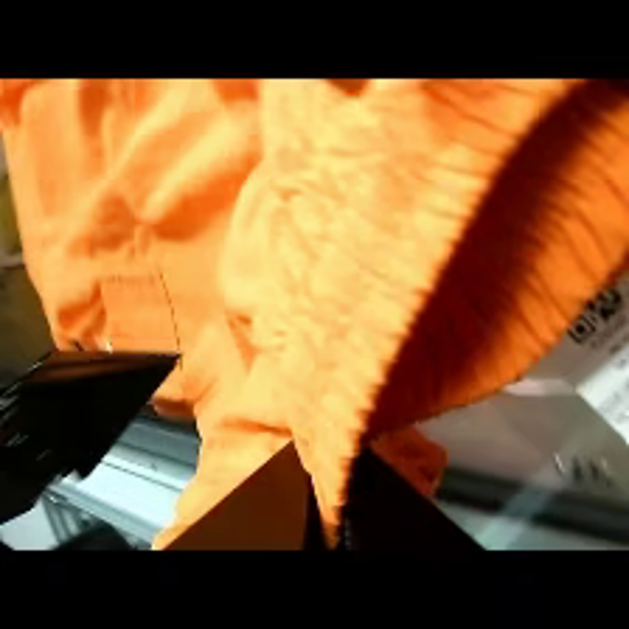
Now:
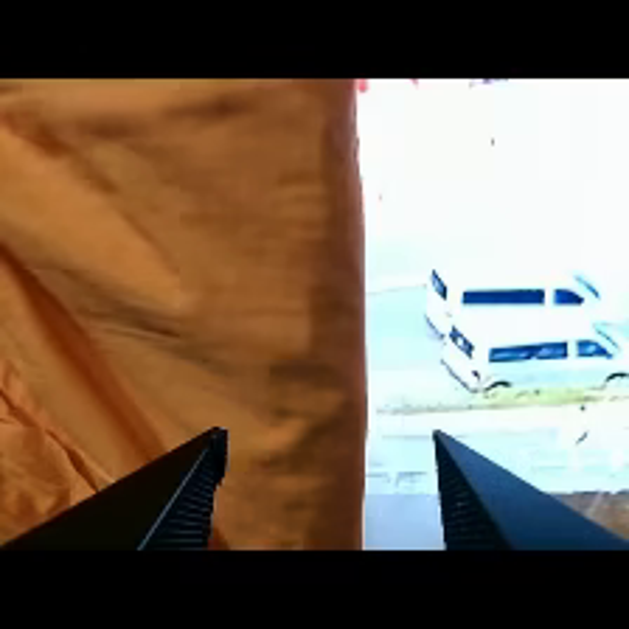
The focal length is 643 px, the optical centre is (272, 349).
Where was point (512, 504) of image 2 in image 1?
on the gripper
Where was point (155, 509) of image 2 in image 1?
on the gripper
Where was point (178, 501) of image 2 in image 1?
on the gripper
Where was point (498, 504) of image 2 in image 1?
on the gripper
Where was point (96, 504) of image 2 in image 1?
on the gripper
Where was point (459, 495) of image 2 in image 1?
on the gripper
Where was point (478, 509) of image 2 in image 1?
on the gripper
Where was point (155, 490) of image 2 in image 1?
on the gripper
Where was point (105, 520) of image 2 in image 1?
on the gripper
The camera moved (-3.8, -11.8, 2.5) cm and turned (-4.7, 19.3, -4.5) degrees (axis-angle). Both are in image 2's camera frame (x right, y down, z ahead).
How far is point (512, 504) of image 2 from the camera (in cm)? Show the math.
Same point in image 1: it moves with the camera, so can't triangulate
Depth ≈ 12.0 cm
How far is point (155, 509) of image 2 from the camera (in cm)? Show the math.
Same point in image 1: it moves with the camera, so can't triangulate
Depth ≈ 11.9 cm
